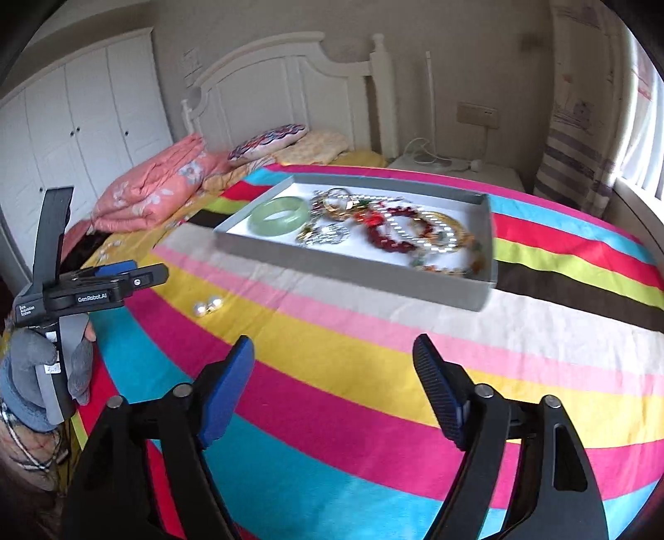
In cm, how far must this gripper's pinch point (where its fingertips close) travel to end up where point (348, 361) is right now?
4.6

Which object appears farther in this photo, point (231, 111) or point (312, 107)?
point (231, 111)

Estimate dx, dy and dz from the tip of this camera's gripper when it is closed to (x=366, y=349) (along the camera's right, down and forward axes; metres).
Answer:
(0.022, 0.016, 0.045)

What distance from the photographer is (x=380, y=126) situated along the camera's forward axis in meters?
0.951

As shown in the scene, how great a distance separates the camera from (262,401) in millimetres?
151

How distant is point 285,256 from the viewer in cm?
24.1

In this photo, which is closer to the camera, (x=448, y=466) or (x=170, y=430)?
(x=170, y=430)

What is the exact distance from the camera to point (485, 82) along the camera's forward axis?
2.113 ft

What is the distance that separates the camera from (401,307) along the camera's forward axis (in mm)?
197

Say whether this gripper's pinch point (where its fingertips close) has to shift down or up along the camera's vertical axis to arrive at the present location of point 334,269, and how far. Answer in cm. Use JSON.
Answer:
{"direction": "up", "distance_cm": 4.1}

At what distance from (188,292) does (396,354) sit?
8.84 inches

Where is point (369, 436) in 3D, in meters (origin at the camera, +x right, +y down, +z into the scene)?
(0.020, 0.094, 0.127)

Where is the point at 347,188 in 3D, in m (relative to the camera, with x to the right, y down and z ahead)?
(0.019, -0.123, 0.352)

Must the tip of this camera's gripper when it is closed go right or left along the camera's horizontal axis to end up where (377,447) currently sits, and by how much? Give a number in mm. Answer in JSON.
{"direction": "right", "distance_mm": 24}

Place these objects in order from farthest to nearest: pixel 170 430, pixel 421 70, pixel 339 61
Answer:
pixel 339 61, pixel 421 70, pixel 170 430

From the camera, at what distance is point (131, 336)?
0.209 metres

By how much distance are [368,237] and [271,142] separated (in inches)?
33.74

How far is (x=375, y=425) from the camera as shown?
0.430 feet

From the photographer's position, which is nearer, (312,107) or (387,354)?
(387,354)

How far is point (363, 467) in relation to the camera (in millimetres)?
113

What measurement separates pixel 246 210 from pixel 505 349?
325 mm

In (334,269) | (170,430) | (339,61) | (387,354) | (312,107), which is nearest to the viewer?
(170,430)

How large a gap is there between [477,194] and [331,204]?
186mm

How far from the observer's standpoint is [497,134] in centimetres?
76.1

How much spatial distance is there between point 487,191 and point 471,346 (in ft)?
0.956

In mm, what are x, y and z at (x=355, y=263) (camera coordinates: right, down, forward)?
(17, -9, 205)

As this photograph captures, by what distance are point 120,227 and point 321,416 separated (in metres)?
1.339
